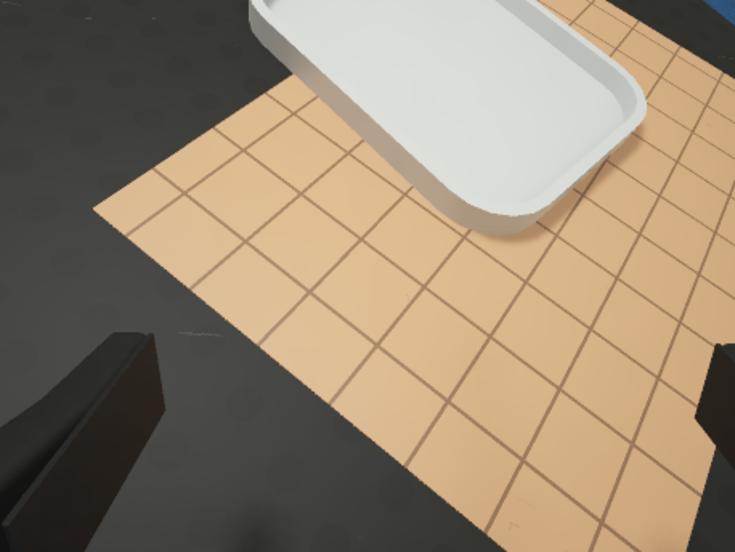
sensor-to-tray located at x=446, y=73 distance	0.250 m.
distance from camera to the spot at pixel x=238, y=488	0.156 m.
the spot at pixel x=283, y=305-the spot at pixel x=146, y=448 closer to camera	The spot at pixel x=146, y=448.
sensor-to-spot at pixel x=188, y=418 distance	0.162 m.
